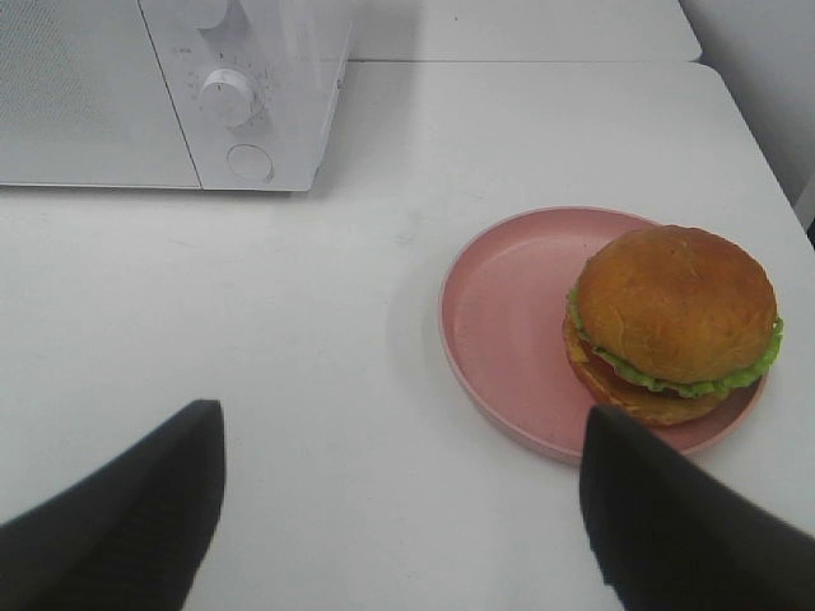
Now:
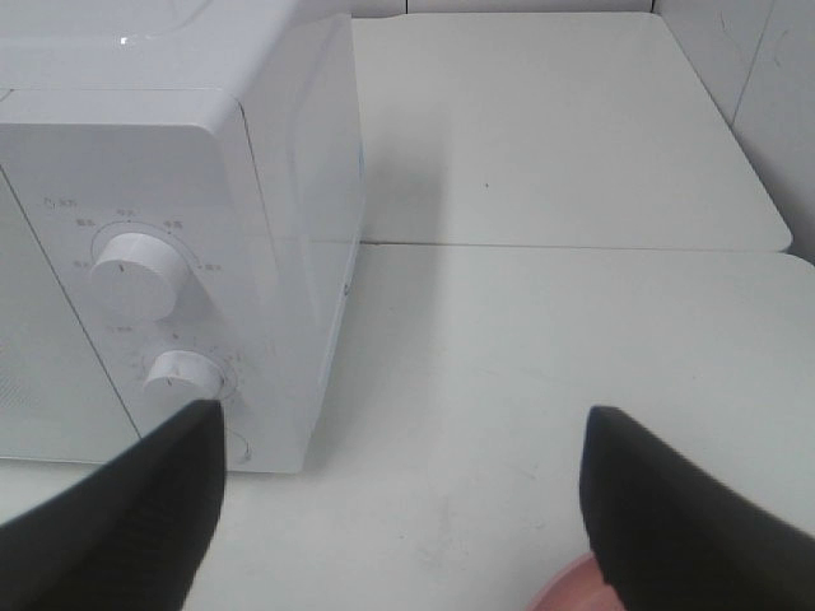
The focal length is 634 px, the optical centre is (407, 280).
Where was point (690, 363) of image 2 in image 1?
[607, 132]
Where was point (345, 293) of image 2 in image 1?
[339, 88]
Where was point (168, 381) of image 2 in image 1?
[218, 86]
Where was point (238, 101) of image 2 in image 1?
out of view
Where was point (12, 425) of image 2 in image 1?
[94, 150]
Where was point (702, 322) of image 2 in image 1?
[620, 108]
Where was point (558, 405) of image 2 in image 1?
[503, 158]
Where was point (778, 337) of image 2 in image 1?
[677, 116]
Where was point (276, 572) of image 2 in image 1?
[296, 249]
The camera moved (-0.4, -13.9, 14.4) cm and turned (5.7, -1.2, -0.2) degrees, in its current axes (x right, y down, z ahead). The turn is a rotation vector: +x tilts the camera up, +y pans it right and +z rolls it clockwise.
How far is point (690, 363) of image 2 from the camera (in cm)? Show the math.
Match in image 1: (607, 132)
Lens distortion: small
With the camera's turn undone = (607, 132) rotated by (-5.7, 1.2, 0.2) degrees = (618, 197)
Disparity in y = 197 − 363 = -166 px
Pixels from centre = 197 − 280 = -83 px
Depth = (focal length × move down − pixels from centre × move ahead) / disparity = (634 × (-13.9) − (-83) × 14.4) / (-166) = (-8812.6 − (-1195.2)) / (-166) = -7617.4 / (-166) = 45.9 cm
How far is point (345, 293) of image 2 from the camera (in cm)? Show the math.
Match in image 1: (339, 88)
Lens distortion: small
With the camera's turn undone = (339, 88) rotated by (-5.7, 1.2, 0.2) degrees = (354, 155)
Disparity in y = 155 − 293 = -138 px
Pixels from centre = 155 − 280 = -125 px
Depth = (focal length × move down − pixels from centre × move ahead) / disparity = (634 × (-13.9) − (-125) × 14.4) / (-138) = (-8812.6 − (-1800)) / (-138) = -7012.6 / (-138) = 50.8 cm
